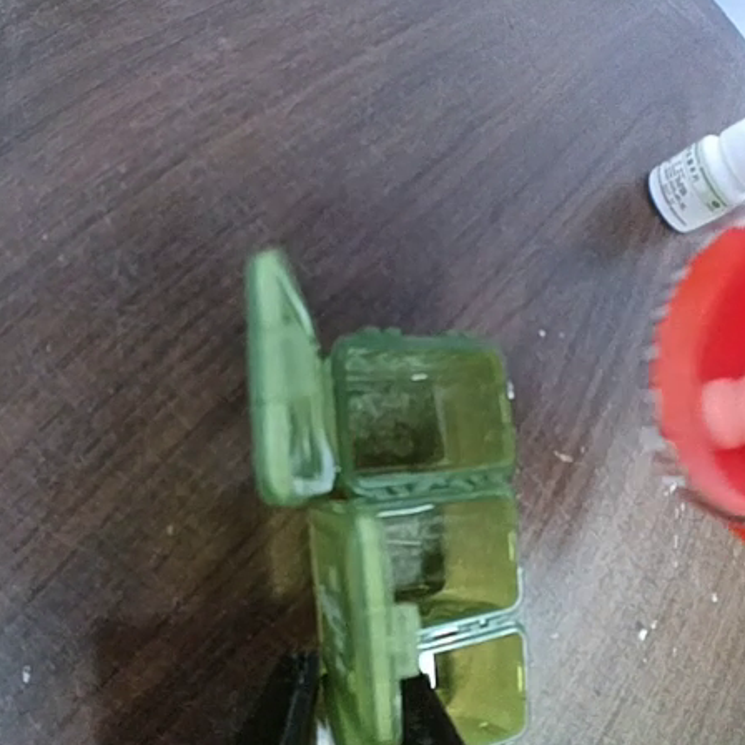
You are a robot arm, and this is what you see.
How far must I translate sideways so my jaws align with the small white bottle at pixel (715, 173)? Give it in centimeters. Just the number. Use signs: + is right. +13.1
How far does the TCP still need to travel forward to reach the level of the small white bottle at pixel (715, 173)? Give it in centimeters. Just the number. 11.6
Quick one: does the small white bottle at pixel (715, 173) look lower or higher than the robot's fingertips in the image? higher
